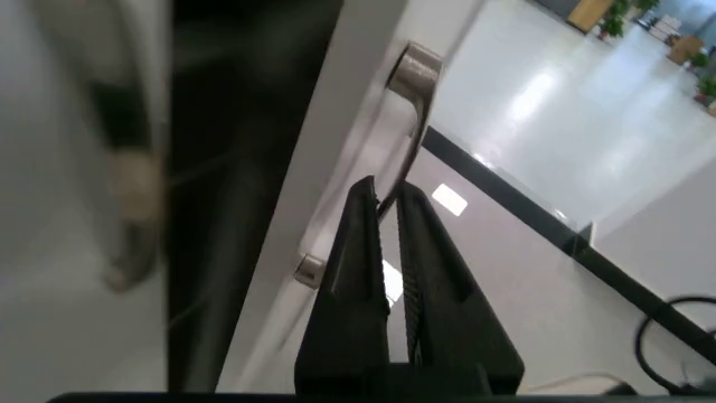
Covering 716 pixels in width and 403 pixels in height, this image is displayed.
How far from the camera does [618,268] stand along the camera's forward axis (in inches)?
47.13
